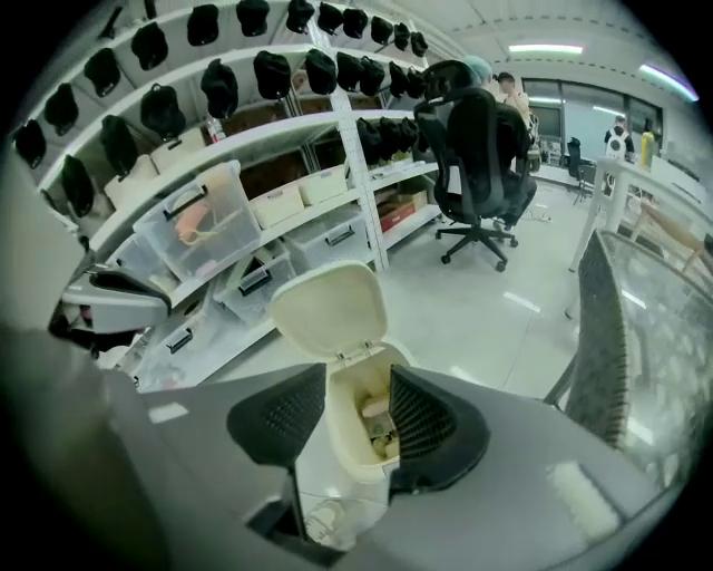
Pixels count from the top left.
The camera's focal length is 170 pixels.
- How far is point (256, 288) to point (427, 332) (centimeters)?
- 84.8 cm
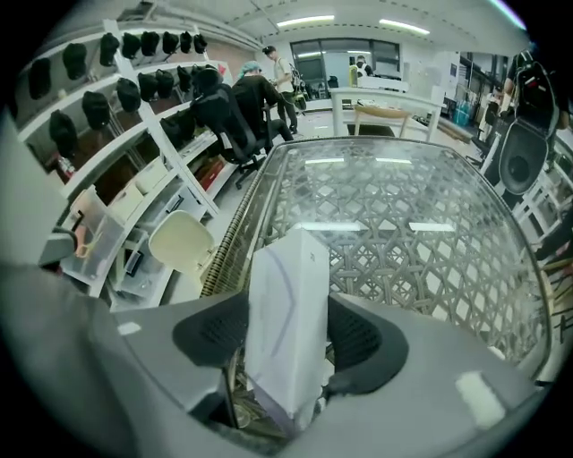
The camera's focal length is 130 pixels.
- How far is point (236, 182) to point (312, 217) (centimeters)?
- 149.9 cm
